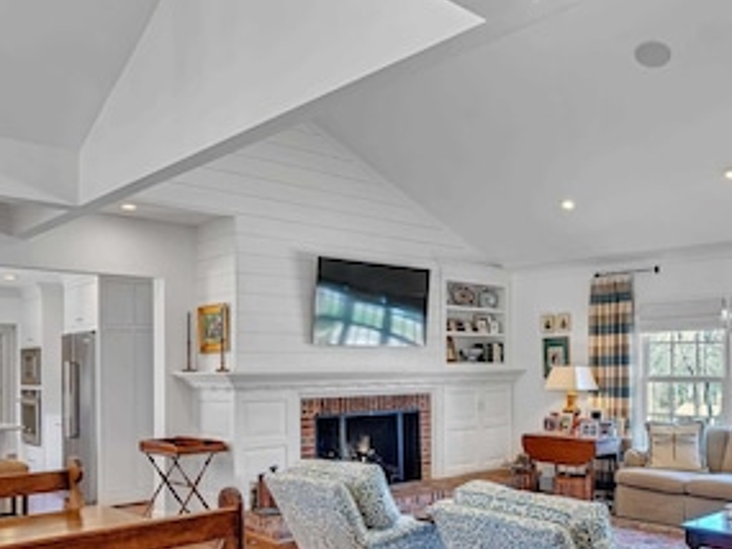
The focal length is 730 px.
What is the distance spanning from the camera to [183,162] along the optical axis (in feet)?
12.8

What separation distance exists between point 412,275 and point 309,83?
4815 millimetres

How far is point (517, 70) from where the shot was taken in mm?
5435

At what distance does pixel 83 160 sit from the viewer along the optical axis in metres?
4.77

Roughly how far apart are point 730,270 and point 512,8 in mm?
5533

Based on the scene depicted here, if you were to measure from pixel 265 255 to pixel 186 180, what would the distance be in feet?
3.12

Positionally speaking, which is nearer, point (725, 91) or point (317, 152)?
point (725, 91)

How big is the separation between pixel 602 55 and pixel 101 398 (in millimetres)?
5195

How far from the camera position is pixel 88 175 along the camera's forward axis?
4.73m

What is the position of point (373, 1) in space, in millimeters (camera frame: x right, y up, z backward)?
(40, 935, -2680)

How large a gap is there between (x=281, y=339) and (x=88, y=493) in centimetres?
242

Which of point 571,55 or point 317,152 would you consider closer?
point 571,55

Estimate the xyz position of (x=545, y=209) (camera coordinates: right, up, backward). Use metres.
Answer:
(1.76, 0.61, -7.07)

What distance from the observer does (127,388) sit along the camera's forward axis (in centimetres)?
711

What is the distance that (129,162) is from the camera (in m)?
4.35

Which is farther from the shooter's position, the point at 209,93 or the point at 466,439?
the point at 466,439

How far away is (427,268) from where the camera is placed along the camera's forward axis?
7.92m

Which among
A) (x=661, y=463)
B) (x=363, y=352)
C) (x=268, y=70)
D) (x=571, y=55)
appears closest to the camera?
(x=268, y=70)

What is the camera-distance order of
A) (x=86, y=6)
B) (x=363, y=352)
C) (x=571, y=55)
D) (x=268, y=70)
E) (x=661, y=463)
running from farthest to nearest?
(x=363, y=352)
(x=661, y=463)
(x=571, y=55)
(x=86, y=6)
(x=268, y=70)

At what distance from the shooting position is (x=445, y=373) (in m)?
7.89

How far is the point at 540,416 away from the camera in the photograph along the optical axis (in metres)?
8.37

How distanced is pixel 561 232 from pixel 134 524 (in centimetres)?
580

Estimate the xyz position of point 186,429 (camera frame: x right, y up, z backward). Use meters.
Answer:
(-1.67, -1.49, -6.92)
